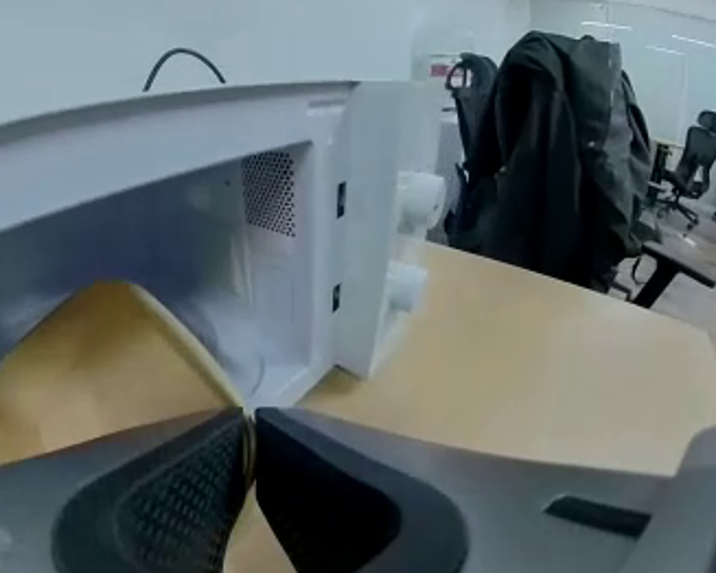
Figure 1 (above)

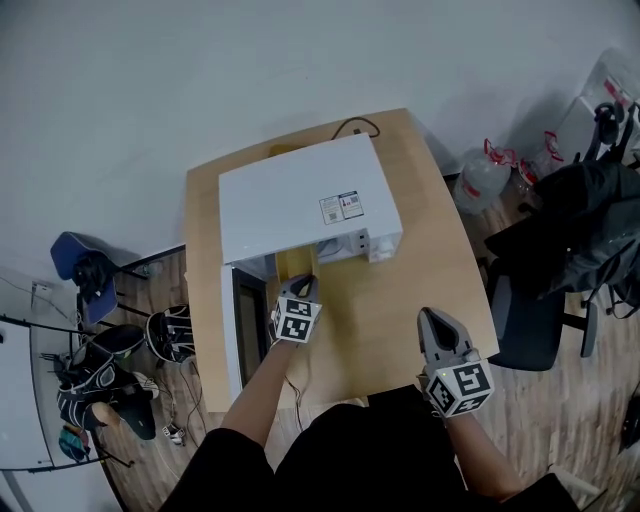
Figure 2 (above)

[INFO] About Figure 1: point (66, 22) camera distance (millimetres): 300
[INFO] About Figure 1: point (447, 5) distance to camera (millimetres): 1702
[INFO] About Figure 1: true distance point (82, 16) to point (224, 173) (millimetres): 526
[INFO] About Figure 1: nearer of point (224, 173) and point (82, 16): point (224, 173)
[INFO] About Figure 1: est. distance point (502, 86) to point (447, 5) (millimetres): 1676
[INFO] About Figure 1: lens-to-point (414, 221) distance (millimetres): 237
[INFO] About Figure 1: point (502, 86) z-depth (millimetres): 649
